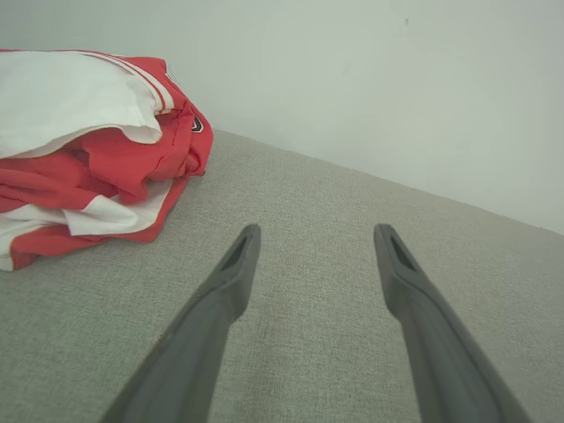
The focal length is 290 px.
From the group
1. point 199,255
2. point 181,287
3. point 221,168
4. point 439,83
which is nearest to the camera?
point 181,287

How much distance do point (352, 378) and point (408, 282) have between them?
0.141m

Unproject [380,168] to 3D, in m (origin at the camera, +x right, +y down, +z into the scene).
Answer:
(0.222, -0.097, 0.625)

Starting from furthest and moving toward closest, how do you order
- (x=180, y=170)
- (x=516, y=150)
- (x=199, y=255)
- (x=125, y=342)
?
(x=516, y=150) > (x=180, y=170) > (x=199, y=255) > (x=125, y=342)

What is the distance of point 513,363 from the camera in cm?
21.6

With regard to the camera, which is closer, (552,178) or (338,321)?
(338,321)

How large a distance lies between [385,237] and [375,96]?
0.532 meters

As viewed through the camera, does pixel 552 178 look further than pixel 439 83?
Yes

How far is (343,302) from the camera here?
0.222 meters

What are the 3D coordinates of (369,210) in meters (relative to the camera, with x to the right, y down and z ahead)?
(0.104, -0.001, 0.336)

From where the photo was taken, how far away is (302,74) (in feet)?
1.759

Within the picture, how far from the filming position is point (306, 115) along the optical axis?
22.72 inches

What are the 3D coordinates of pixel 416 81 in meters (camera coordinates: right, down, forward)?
(0.259, -0.252, 0.521)

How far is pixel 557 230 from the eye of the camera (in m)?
0.676

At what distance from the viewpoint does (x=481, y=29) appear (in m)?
0.462

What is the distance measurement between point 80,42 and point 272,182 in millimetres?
502

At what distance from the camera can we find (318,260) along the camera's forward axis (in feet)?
0.818

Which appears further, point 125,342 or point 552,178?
point 552,178

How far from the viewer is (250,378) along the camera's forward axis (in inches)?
6.81

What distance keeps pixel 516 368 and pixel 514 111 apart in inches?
21.46

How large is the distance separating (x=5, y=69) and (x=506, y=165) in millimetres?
804

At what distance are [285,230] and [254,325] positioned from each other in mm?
98

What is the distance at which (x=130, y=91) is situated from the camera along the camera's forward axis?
0.223m
